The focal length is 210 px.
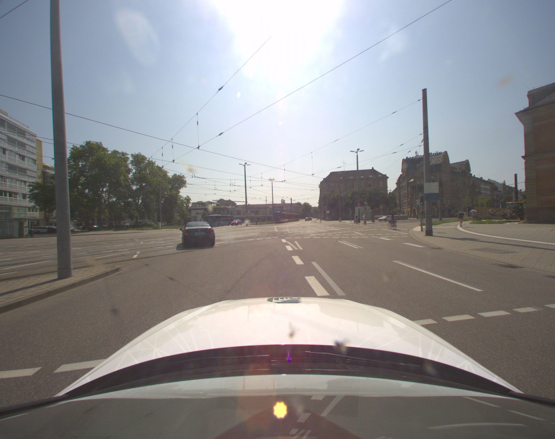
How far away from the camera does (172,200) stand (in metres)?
60.9

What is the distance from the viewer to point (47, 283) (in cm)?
472

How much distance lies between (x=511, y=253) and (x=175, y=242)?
696 inches

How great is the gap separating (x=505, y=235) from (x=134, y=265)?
19.3 meters

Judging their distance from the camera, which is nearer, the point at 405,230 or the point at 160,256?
the point at 160,256

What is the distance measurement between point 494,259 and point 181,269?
1053 cm

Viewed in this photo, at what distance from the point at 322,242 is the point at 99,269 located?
10196 millimetres

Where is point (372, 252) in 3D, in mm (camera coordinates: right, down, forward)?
(3918, 1464, 8906)

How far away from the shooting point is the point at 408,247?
1029cm

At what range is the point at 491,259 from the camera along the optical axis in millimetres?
7344

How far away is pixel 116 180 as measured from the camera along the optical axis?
4489cm

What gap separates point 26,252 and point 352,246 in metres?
18.5

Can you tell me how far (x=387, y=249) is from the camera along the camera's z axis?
31.7 ft

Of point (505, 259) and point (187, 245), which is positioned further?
point (187, 245)

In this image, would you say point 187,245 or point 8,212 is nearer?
point 187,245

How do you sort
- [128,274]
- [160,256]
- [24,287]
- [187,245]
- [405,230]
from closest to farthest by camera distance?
[24,287] → [128,274] → [160,256] → [187,245] → [405,230]

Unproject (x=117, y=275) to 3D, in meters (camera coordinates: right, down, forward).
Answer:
(-4.58, 1.57, 5.81)

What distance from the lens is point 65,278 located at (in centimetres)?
509

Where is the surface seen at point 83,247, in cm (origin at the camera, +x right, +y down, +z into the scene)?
(-1291, 187, 1354)

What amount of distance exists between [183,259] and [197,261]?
0.77m

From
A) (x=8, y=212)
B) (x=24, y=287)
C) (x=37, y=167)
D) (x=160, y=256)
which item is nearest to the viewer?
(x=24, y=287)

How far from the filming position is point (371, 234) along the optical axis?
17139mm

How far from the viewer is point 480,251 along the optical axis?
28.5ft
